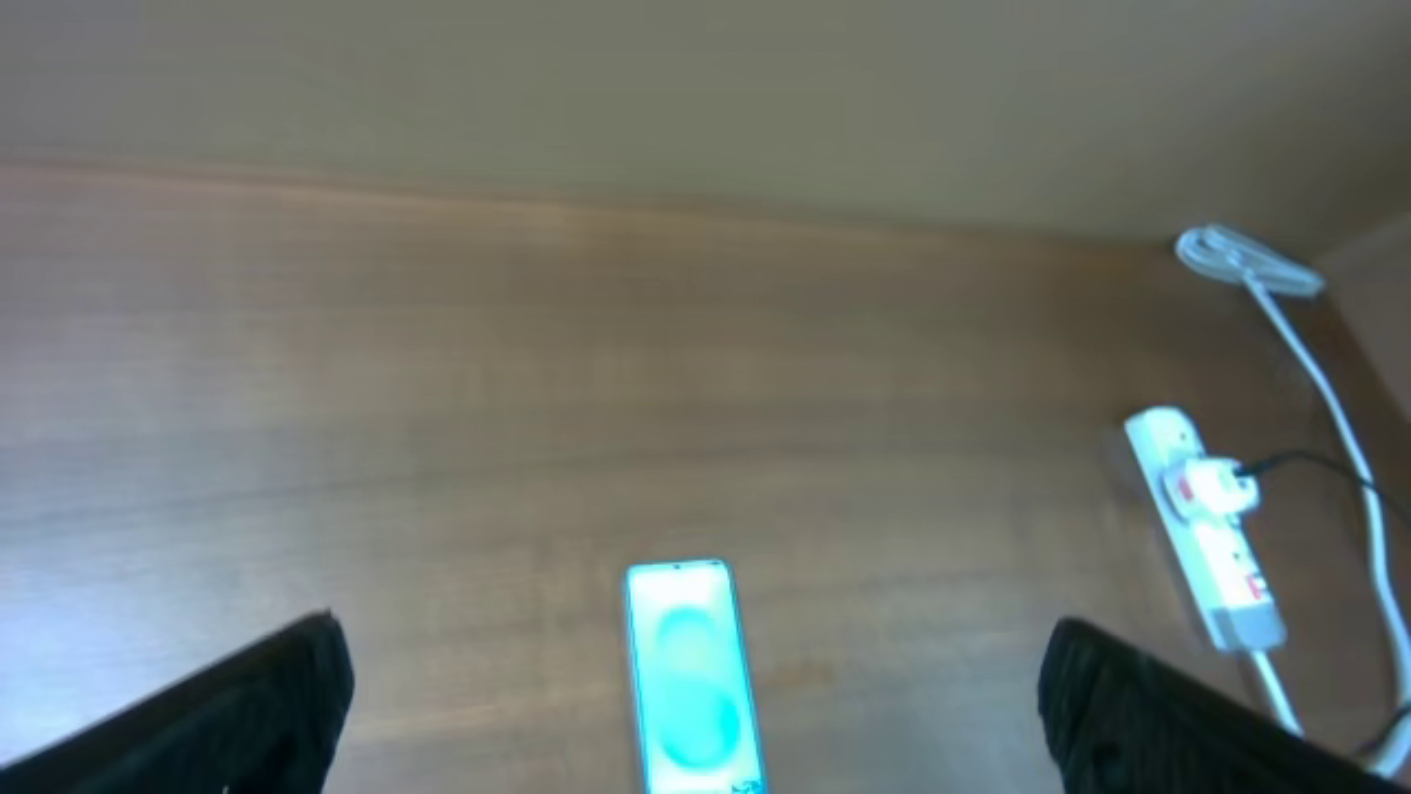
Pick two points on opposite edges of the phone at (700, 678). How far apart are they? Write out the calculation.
Physical span: about 7.1 cm
Edges: (634, 686), (748, 673)
Span in pixels = sqrt((748 - 634)^2 + (686 - 673)^2) = 115 px
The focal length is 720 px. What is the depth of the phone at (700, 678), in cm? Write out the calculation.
Distance from the camera = focal length * physical span / span in pixels = 720 * 7.1 / 115 = 44.5 cm
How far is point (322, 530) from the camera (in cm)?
41.5
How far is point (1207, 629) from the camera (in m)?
0.570
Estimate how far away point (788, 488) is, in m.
0.518
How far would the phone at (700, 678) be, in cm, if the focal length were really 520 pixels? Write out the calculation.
Distance from the camera = focal length * physical span / span in pixels = 520 * 7.1 / 115 = 32.1 cm
